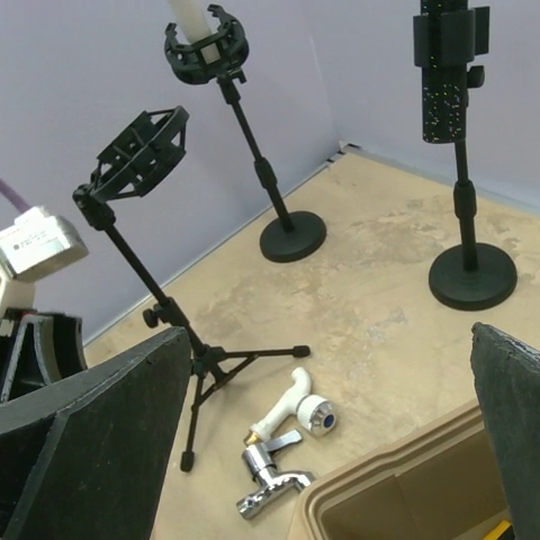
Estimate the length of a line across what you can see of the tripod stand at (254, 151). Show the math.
Actual span ≈ 32.2 cm
Opposite edges: (203, 39), (303, 257)
Span in pixels = √((303 - 203)² + (257 - 39)²) = 240 px
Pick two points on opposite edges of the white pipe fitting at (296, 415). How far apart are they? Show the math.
Actual span ≈ 6.4 cm
Opposite edges: (278, 401), (322, 435)
Span in pixels = √((322 - 278)² + (435 - 401)²) = 56 px
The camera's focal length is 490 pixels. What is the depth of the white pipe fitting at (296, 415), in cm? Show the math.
Distance from the camera = focal length · actual span / span in pixels = 490 · 6.4 / 56 = 56.0 cm
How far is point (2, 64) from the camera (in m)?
0.596
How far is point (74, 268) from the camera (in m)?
0.748
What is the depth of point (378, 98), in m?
0.828
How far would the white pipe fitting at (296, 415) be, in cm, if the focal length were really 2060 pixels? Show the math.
Distance from the camera = focal length · actual span / span in pixels = 2060 · 6.4 / 56 = 235.4 cm
